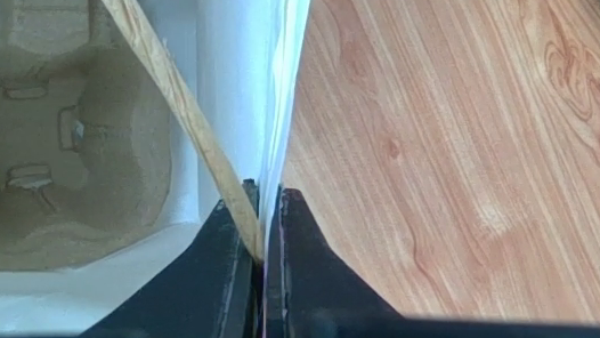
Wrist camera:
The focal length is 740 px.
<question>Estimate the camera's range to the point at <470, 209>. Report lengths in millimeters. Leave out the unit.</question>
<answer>392</answer>
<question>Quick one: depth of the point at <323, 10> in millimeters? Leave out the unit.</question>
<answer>361</answer>
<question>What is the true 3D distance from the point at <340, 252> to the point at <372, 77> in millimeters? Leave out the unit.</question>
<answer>91</answer>
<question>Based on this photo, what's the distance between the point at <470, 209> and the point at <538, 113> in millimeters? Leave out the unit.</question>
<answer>61</answer>
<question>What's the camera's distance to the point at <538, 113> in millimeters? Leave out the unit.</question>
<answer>390</answer>
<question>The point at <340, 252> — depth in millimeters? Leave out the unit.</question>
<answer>384</answer>
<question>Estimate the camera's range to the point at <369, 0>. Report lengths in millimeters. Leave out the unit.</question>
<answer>366</answer>
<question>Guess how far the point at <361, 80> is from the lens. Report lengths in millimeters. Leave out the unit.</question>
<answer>372</answer>
